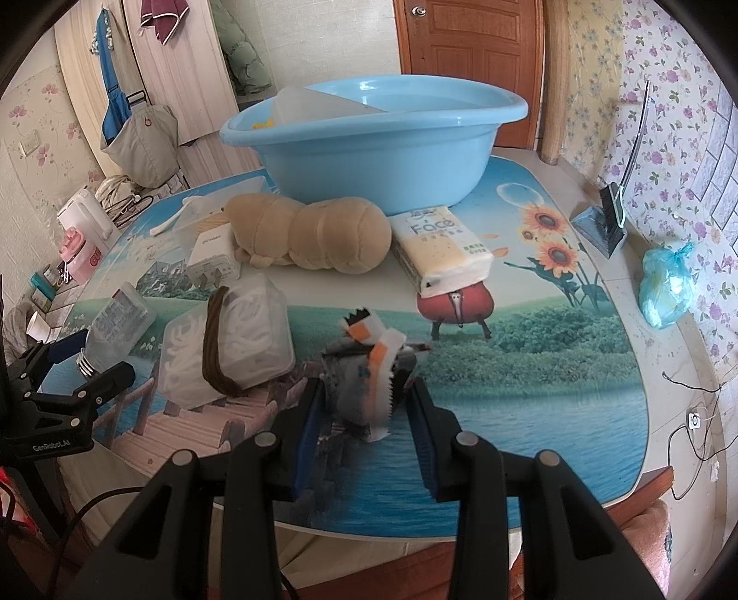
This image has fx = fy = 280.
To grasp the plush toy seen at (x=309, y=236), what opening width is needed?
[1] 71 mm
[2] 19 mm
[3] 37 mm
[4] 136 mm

[3] 37 mm

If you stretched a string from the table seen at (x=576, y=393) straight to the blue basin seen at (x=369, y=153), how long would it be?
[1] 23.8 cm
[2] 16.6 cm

[2] 16.6 cm

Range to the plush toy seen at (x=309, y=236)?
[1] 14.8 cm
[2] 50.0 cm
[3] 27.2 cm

[1] 14.8 cm

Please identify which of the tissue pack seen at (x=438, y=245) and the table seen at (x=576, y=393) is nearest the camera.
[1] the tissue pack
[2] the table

[2] the table

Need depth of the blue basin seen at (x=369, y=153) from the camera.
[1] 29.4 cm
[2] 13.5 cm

[2] 13.5 cm

